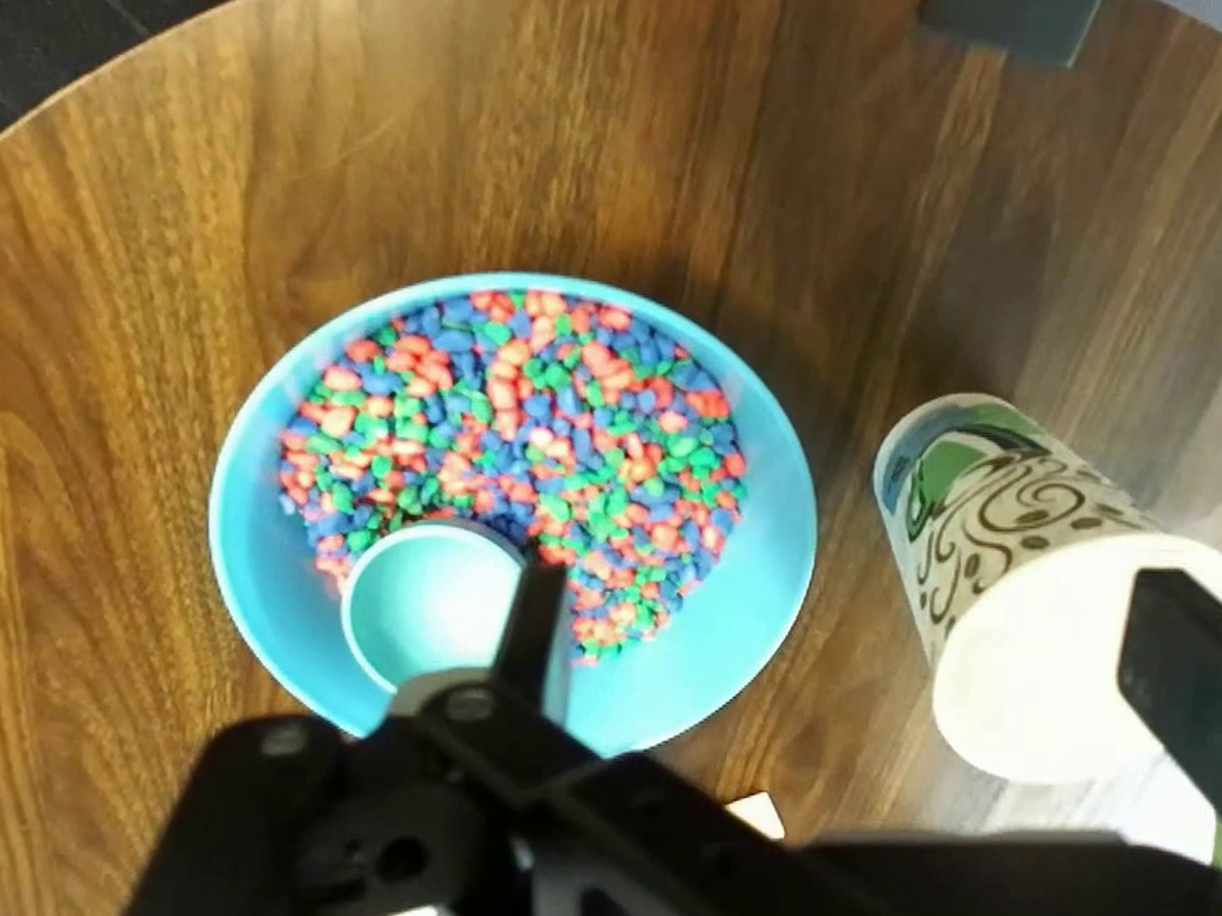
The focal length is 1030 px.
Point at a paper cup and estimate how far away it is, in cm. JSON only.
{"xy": [1020, 534], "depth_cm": 27.6}
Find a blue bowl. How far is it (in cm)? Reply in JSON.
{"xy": [639, 696], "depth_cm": 35.7}
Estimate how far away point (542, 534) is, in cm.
33.4
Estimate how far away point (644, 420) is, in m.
0.305
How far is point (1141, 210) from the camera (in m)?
0.335
